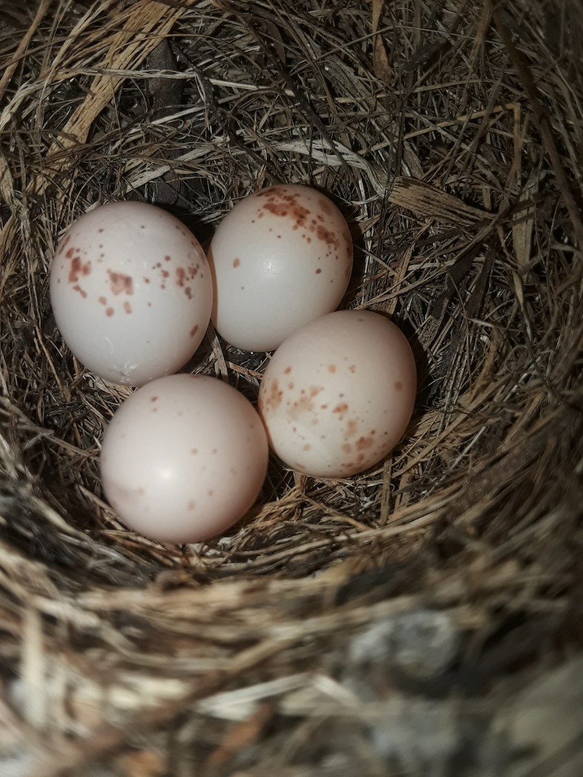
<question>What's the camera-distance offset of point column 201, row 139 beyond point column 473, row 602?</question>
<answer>approximately 3.0 cm</answer>
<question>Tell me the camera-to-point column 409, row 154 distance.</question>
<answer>approximately 10.0 cm</answer>
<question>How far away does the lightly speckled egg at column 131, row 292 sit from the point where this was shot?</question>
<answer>approximately 8.6 cm</answer>
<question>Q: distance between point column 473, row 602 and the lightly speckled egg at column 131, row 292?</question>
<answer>approximately 4.0 cm</answer>
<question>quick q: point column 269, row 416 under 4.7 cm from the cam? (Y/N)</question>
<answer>N</answer>
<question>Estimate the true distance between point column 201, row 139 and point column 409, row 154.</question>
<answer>approximately 2.2 cm</answer>
